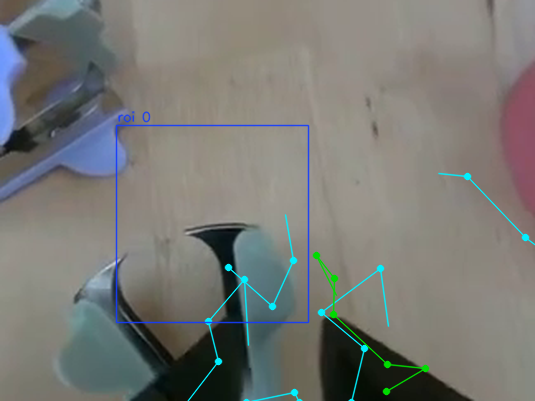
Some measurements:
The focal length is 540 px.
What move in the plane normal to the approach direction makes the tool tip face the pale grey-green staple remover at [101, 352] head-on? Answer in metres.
The alignment correction needed for the pale grey-green staple remover at [101, 352] in the gripper's own frame is 0.042 m left and 0.015 m down.
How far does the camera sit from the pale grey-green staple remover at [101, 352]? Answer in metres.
Measured from the camera, the pale grey-green staple remover at [101, 352] is 0.133 m away.
